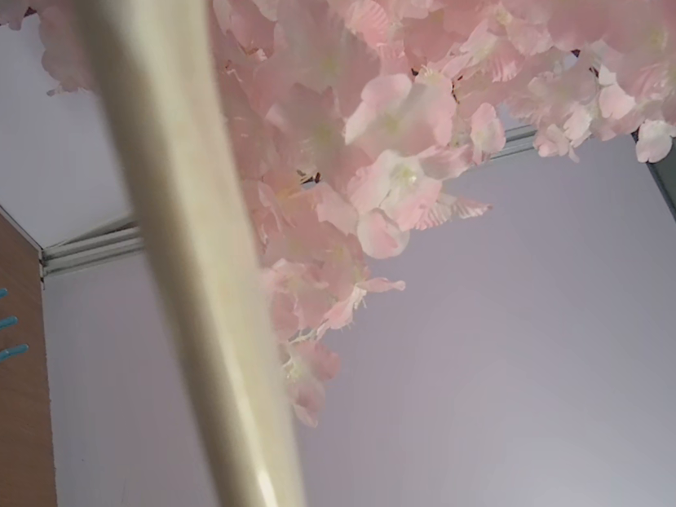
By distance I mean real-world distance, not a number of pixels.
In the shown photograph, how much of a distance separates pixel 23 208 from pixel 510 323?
2.267 ft

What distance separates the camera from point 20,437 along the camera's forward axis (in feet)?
2.017

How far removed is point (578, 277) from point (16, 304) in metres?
0.763

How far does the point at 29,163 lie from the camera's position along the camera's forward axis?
692 mm

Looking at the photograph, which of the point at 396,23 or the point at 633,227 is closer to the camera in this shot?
the point at 396,23

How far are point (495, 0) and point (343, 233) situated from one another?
109 millimetres

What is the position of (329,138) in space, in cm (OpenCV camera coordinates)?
(-0.4, -3.7, 20.6)

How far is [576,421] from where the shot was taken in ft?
2.322

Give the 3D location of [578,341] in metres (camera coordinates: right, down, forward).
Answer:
(0.320, 0.116, 0.753)

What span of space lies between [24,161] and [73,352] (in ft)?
0.850

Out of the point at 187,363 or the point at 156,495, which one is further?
the point at 156,495

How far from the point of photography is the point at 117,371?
75.8 cm

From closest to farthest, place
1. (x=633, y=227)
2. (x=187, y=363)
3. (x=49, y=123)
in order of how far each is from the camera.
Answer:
(x=187, y=363), (x=49, y=123), (x=633, y=227)

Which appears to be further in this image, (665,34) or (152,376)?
(152,376)

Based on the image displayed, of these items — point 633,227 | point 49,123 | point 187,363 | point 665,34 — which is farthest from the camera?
point 633,227

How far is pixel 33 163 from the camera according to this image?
69.5cm

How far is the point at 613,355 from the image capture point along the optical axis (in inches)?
29.27

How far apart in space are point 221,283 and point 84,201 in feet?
2.637

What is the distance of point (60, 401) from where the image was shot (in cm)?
73.6

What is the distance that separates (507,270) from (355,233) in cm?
61.4

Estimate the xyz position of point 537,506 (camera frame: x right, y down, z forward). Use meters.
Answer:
(0.244, 0.295, 0.664)

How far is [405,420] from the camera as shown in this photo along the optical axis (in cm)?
71.0

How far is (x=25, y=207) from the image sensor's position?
29.15 inches
